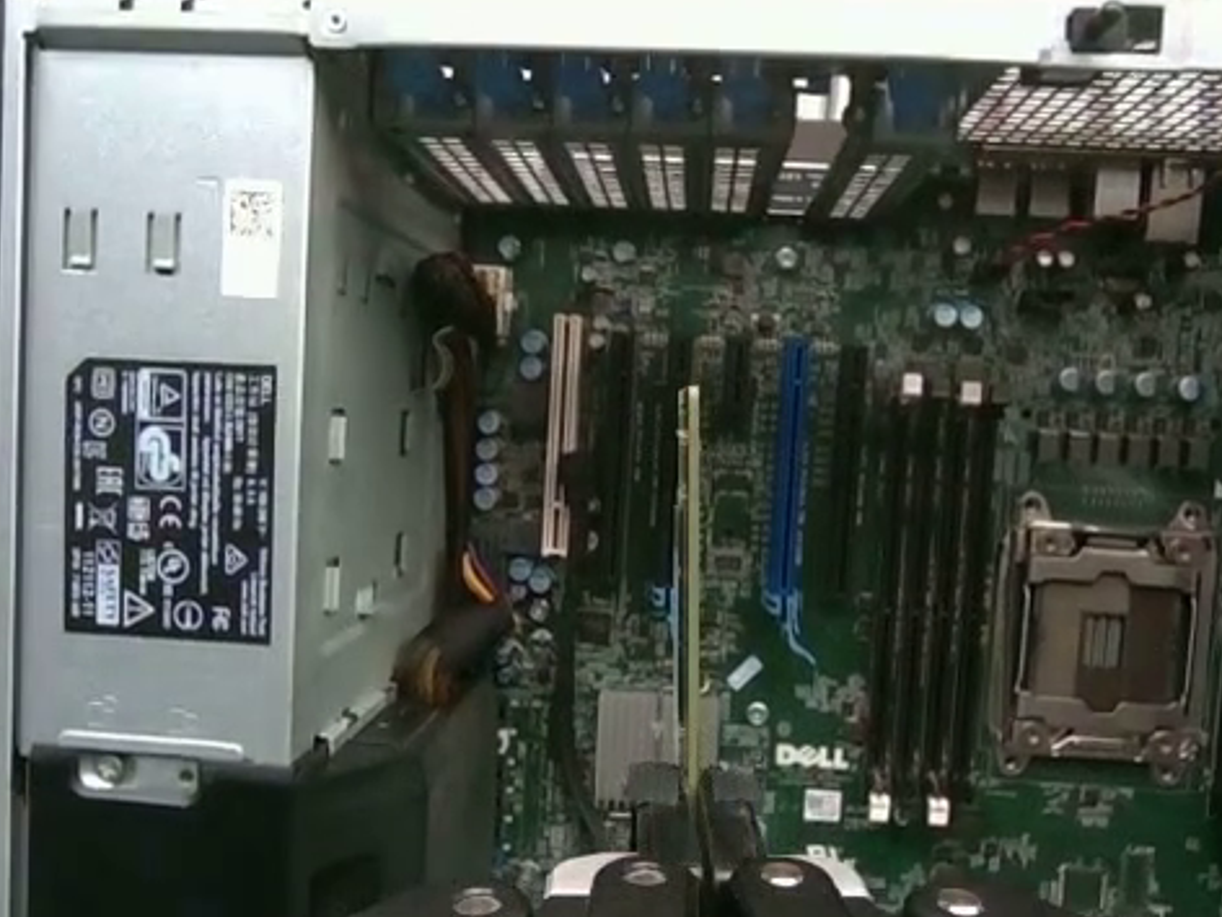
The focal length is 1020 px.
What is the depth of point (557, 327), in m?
0.358
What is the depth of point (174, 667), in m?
0.236
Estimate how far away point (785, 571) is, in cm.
36.4
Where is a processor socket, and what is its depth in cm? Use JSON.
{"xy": [1106, 607], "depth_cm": 36.1}
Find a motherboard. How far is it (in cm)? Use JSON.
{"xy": [1036, 496], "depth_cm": 36.3}
